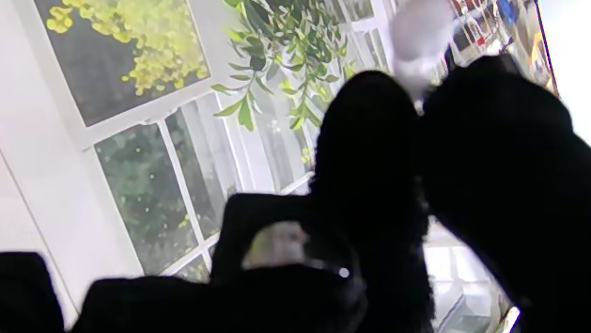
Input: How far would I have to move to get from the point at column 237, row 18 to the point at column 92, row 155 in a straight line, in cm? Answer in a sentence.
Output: The straight-line distance between the point at column 237, row 18 and the point at column 92, row 155 is 29cm.
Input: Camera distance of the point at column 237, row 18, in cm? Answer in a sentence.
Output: Seen from the camera, the point at column 237, row 18 lies at a depth of 67cm.
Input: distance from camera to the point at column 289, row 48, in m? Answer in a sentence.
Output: The point at column 289, row 48 has a depth from the camera of 0.77m.
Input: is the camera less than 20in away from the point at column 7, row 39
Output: yes
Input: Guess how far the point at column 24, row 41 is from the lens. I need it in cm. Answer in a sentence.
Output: The point at column 24, row 41 appears at a camera distance of 43cm.
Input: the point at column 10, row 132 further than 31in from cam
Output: no
